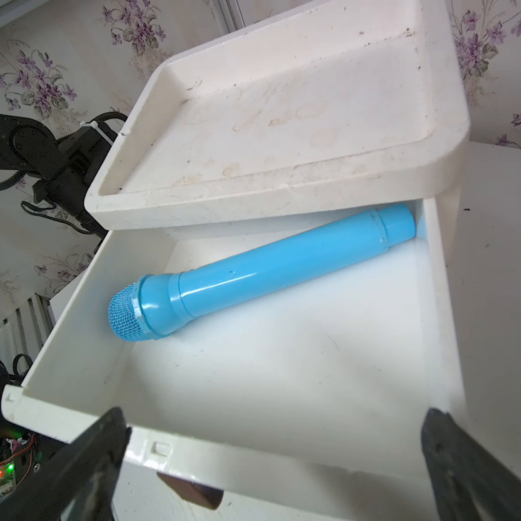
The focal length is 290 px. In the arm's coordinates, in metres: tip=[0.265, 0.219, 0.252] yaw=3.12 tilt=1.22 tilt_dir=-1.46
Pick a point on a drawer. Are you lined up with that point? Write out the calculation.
Drawer: at (75, 342)
Where the gripper would land if lowered vertically: (357, 501)
Error right in the image ≈ -0.163 m
Error up in the image ≈ 0.071 m
Image right, in the arm's axes = (cos(yaw), sin(yaw)) = (cos(3.12), sin(3.12)) = (-1.000, 0.022)
Image up, in the arm's axes = (-sin(yaw), cos(yaw)) = (-0.022, -1.000)
Move = error right * image right + error up * image up = -0.163 * (-1.000, 0.022) + 0.071 * (-0.022, -1.000) = (0.161, -0.075) m
Goal = tip + move = (0.265, 0.219) + (0.161, -0.075) = (0.426, 0.144) m
Distance to move = sqrt(0.161^2 + (-0.075)^2) = 0.178 m
Lined up (within 0.02 m)? 0.178 >= 0.02, so no
